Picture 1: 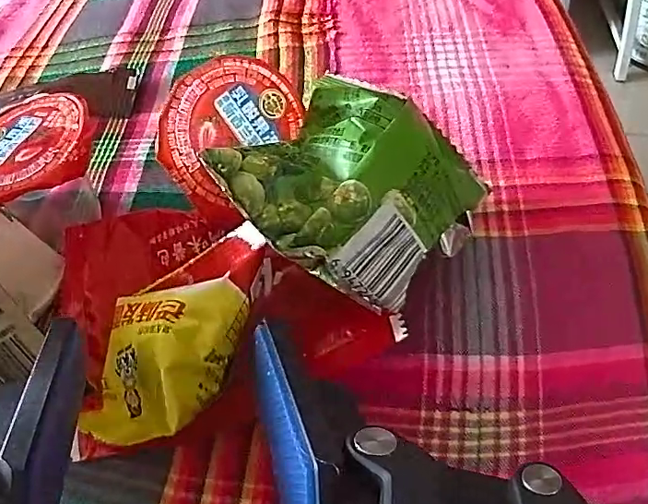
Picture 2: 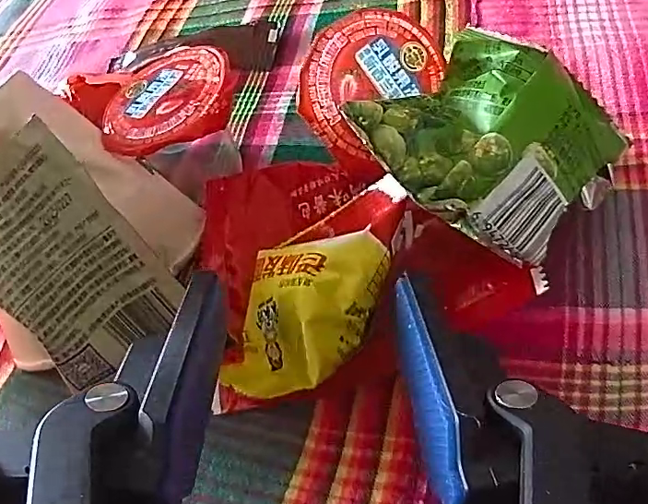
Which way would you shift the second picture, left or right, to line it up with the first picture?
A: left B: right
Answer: A
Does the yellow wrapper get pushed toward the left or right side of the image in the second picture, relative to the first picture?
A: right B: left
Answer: A
